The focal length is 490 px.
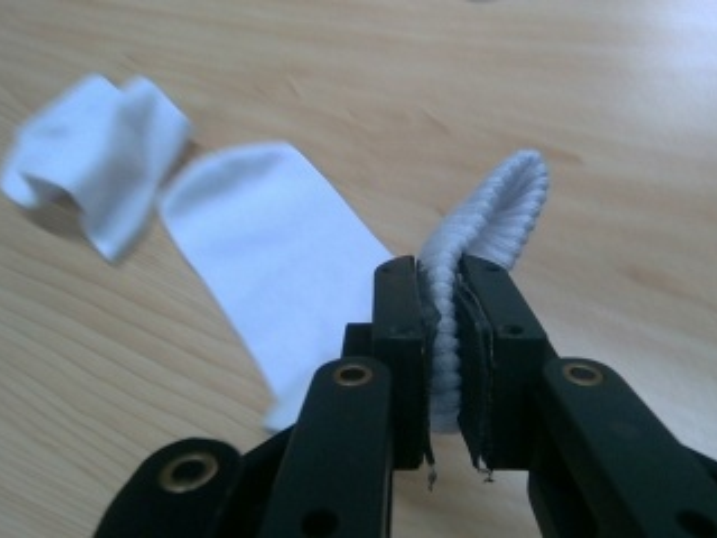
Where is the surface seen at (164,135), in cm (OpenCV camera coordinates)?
(-11.3, -7.8, 29.4)

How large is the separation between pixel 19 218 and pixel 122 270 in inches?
3.67

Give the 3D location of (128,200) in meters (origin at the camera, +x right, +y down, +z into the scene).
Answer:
(-0.133, -0.040, 0.293)

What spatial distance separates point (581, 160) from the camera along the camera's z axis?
236 mm

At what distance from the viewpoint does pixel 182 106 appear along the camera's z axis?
0.324 metres

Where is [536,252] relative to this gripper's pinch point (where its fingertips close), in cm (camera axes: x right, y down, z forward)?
(6.6, -1.4, 10.9)

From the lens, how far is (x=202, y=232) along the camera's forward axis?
27.2 centimetres

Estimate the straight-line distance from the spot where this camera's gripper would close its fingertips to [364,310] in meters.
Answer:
0.118

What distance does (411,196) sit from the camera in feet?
0.822

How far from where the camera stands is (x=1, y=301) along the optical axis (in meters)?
0.285

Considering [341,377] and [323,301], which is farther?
[323,301]

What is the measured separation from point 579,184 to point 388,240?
9.7cm

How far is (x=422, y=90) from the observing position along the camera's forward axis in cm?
28.2

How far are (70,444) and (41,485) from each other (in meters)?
0.019

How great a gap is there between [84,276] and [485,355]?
0.264 m

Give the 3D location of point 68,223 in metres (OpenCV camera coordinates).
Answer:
(-0.171, -0.027, 0.300)

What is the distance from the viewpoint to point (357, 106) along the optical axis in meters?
0.288

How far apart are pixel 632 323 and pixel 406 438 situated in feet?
0.529

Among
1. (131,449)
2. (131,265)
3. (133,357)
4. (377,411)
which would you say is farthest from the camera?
(131,265)

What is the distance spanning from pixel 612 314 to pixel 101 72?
36.9 cm

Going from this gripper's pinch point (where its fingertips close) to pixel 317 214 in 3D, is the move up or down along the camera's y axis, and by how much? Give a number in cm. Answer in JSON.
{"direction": "up", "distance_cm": 3.5}

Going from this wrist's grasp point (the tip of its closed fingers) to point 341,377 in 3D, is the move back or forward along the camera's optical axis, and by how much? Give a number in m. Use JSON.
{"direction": "back", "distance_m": 0.039}

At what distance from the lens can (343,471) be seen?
0.054 meters

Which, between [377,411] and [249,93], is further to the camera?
[249,93]

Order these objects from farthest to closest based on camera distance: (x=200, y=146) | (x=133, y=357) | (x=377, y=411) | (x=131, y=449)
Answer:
(x=200, y=146)
(x=133, y=357)
(x=131, y=449)
(x=377, y=411)

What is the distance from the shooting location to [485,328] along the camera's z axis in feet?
0.260
